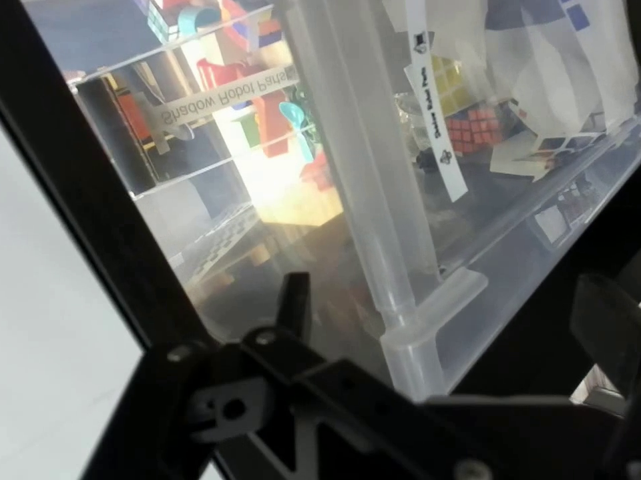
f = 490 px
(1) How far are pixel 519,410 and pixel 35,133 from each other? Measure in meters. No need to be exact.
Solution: 0.13
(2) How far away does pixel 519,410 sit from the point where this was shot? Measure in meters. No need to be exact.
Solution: 0.09
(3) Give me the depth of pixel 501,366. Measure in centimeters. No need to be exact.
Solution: 27
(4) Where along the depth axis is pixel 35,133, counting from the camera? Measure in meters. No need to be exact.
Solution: 0.13
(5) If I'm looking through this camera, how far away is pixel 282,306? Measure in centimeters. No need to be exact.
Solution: 13
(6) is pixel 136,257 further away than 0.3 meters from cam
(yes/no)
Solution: No.
